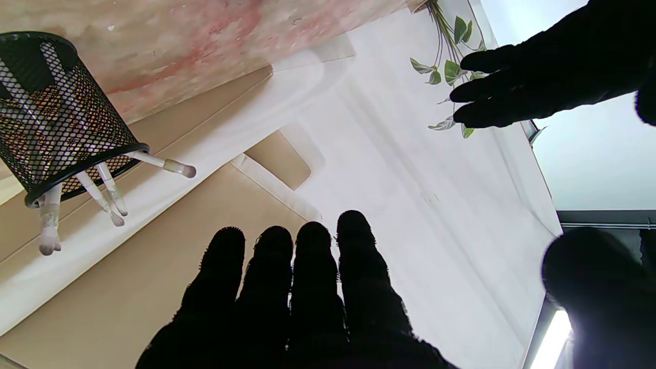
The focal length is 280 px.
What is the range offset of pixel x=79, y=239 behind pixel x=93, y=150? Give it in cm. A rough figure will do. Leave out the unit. 16
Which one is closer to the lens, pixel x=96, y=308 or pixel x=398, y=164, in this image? pixel x=96, y=308
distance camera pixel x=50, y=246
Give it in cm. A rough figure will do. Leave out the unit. 17
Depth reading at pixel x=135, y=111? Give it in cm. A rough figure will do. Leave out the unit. 42
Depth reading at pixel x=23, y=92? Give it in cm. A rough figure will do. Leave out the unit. 18
